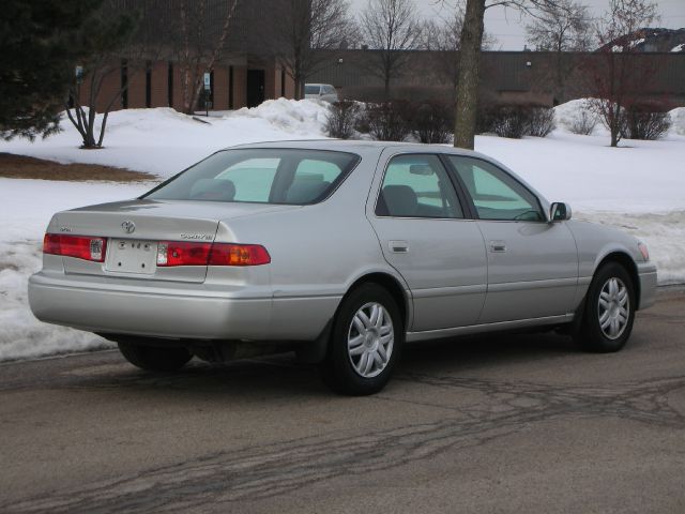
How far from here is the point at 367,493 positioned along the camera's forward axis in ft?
16.4

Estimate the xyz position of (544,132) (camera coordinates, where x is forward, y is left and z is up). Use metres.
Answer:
(37.91, -6.46, 3.99)

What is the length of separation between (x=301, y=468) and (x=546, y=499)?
112 centimetres

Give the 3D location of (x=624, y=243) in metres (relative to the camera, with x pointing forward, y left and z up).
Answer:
(8.95, -2.13, 0.10)

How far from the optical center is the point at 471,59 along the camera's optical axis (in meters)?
18.9

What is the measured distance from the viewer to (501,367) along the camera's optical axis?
8.12m

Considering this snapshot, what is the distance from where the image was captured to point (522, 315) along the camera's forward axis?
8.09m

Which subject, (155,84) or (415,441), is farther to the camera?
(155,84)

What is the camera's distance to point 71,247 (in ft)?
22.3

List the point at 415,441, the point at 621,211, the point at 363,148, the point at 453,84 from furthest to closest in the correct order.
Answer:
the point at 453,84 > the point at 621,211 > the point at 363,148 > the point at 415,441

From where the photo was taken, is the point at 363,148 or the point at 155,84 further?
the point at 155,84

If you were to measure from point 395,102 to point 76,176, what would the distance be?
13.0m

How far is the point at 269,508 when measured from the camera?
4773 mm

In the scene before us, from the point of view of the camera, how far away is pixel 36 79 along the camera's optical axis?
1891 centimetres

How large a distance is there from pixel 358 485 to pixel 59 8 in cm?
1507

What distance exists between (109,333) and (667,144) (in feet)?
115

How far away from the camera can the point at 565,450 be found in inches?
228

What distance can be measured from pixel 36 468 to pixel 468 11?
14601 millimetres

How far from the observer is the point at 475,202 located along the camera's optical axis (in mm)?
7906

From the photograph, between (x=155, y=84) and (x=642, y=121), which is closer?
(x=642, y=121)

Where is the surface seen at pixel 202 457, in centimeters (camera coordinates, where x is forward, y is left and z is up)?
(553, 65, -94)

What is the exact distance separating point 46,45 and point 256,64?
119 ft

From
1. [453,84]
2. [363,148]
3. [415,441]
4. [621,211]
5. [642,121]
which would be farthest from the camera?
[453,84]
